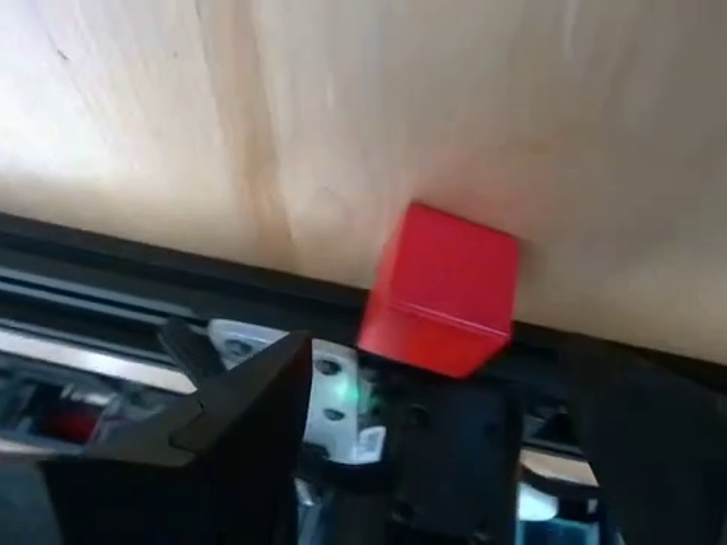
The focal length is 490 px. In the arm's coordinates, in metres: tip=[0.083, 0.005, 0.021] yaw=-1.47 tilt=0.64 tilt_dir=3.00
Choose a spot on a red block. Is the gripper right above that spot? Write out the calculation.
Red block: at (441, 297)
Where the gripper would land: (439, 334)
Gap right in the picture ~ -0.001 m
Gap up in the picture ~ 0.007 m
Picture right, in the arm's axes = (cos(yaw), sin(yaw)) = (cos(-1.47), sin(-1.47)) = (0.101, -0.995)
Picture up, in the arm's axes = (-sin(yaw), cos(yaw)) = (0.995, 0.101)
Move = gap right * picture right + gap up * picture up = -0.001 * (0.101, -0.995) + 0.007 * (0.995, 0.101) = (0.007, 0.002) m
Target = tip + move = (0.083, 0.005) + (0.007, 0.002) = (0.090, 0.007) m
Length of the move = sqrt(0.007**2 + 0.002**2) = 0.007 m
Lined up (within 0.02 m)? 0.007 < 0.02, so yes
